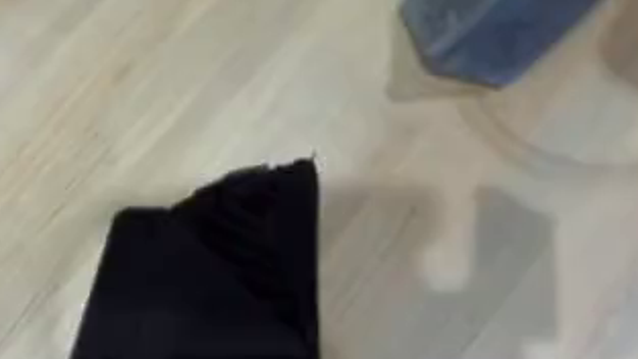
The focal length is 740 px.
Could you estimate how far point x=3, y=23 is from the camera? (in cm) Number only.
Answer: 40.2
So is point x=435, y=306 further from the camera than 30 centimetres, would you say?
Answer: Yes
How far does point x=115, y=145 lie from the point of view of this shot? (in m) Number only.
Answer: 0.397
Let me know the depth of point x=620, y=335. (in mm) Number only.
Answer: 401
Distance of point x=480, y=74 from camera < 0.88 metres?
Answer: Yes
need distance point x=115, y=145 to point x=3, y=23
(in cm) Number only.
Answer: 9.3
